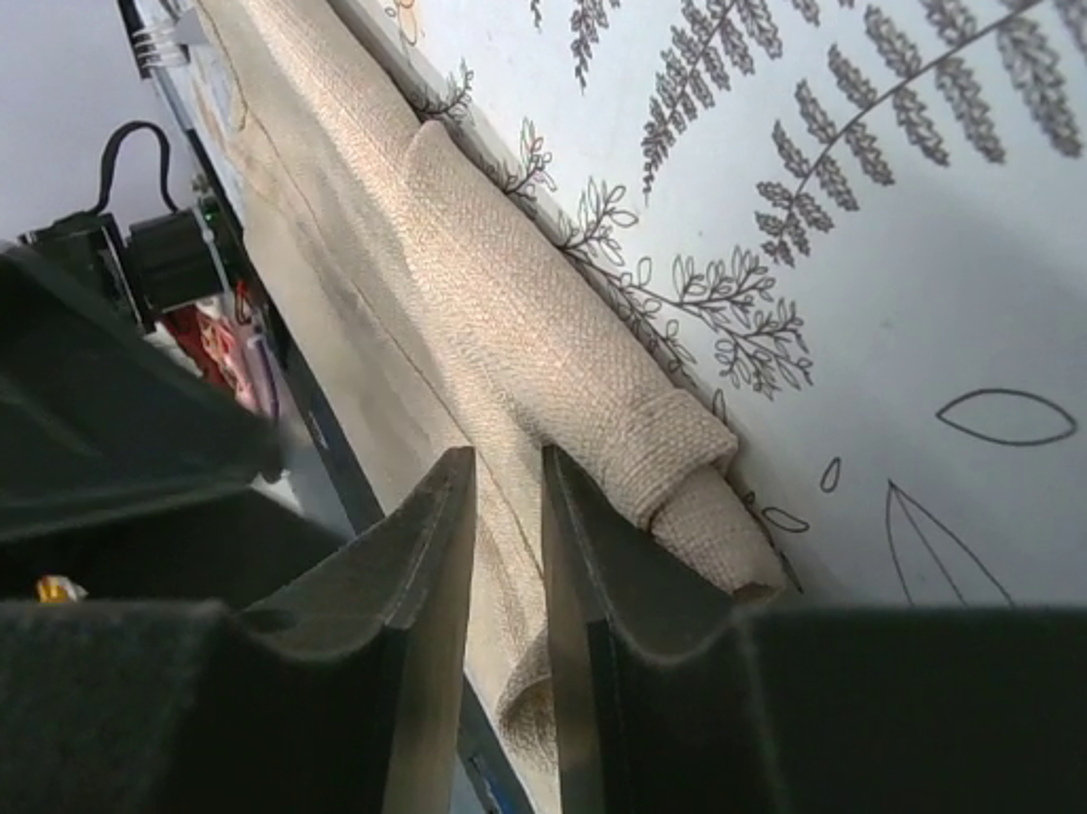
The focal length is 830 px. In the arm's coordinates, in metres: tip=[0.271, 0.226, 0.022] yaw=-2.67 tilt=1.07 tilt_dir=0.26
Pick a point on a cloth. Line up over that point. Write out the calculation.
Cloth: pixel (470, 343)
Where the gripper would land: (516, 461)
Error right in the picture ≈ -0.009 m
Error up in the picture ≈ 0.022 m
Picture right, in the arm's axes = (cos(yaw), sin(yaw)) = (cos(-2.67), sin(-2.67)) = (-0.891, -0.454)
Picture up, in the arm's axes = (-sin(yaw), cos(yaw)) = (0.454, -0.891)
Move = error right × picture right + error up × picture up = -0.009 × (-0.891, -0.454) + 0.022 × (0.454, -0.891) = (0.018, -0.016) m
Goal = tip + move = (0.271, 0.226) + (0.018, -0.016) = (0.289, 0.210) m
Distance to move = √(0.018² + (-0.016)²) = 0.024 m
Lined up to begin with (within 0.02 m)? 0.024 ≥ 0.02, so no
